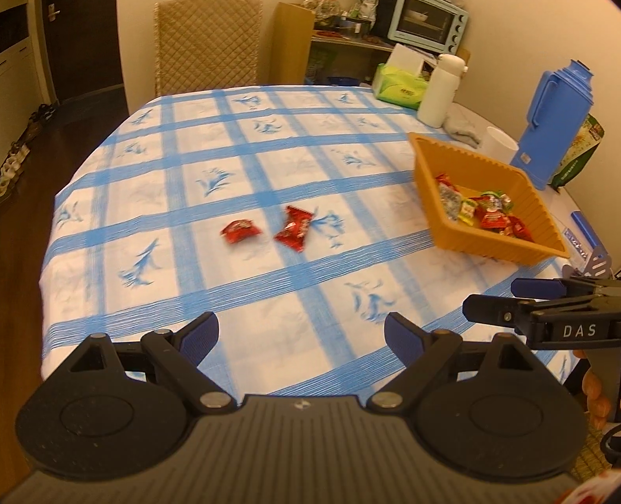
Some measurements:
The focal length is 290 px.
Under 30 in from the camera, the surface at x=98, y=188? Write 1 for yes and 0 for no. 1
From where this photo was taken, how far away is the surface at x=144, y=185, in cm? 35.1 cm
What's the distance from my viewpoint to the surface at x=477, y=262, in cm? 36.8 cm
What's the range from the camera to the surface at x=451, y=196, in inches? 16.2 in
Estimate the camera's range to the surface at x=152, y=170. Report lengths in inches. 14.6 in
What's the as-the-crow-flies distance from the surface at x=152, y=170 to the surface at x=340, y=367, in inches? 14.3 in
